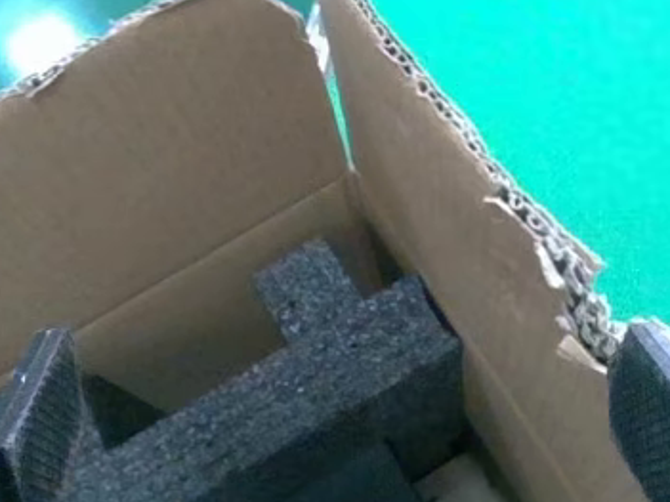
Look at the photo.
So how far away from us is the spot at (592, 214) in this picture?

399 millimeters.

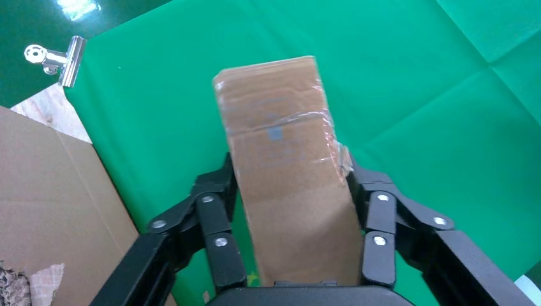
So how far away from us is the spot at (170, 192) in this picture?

329 millimeters.

